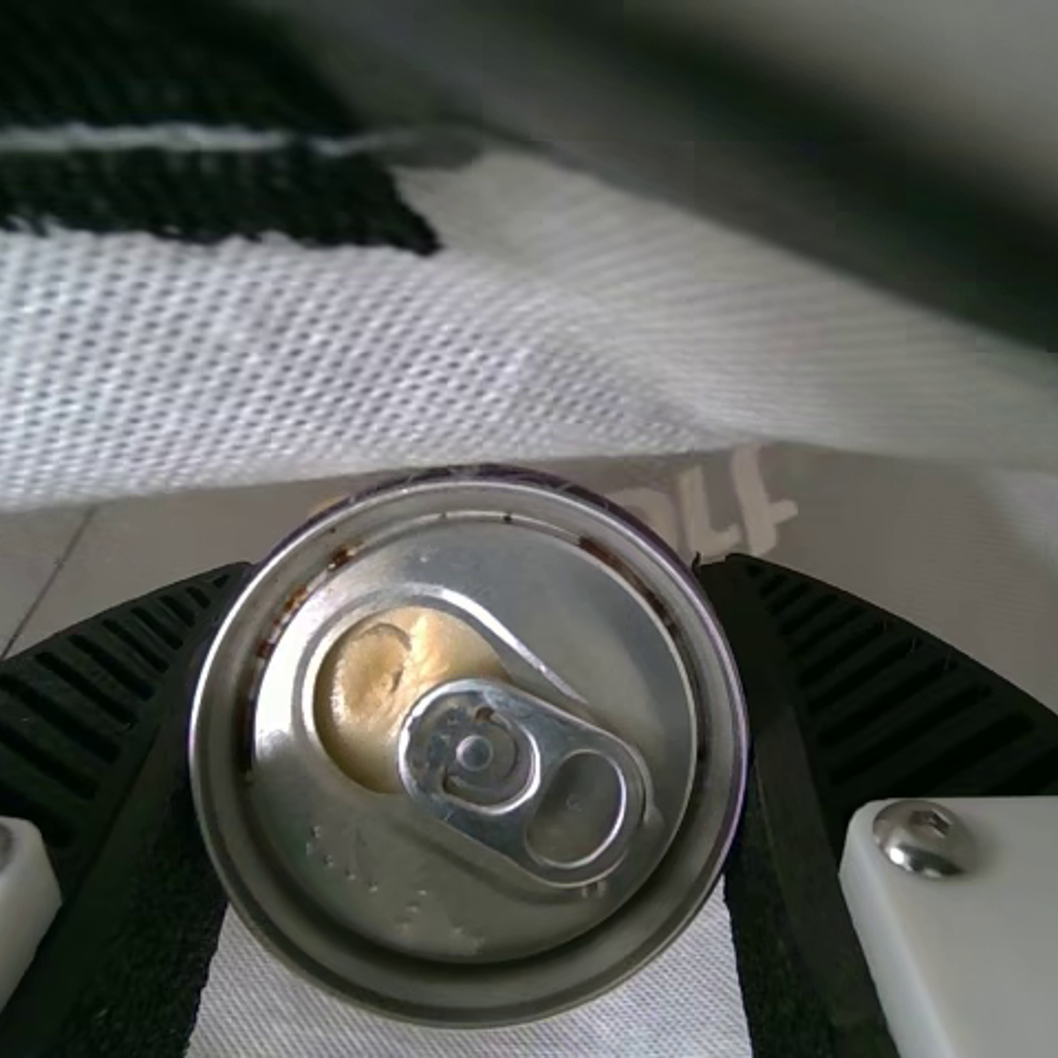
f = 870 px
[request] how wide the can is? (in cm) Roughly is fine.
[reply] 5cm
